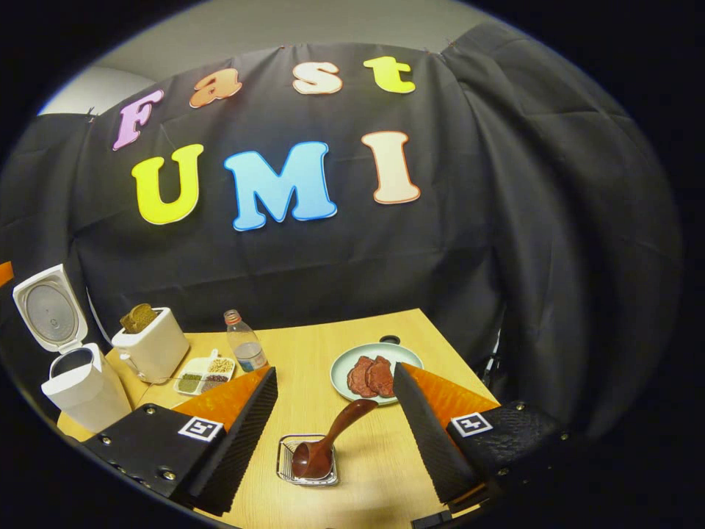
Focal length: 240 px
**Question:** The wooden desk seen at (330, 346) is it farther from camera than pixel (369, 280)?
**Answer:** No.

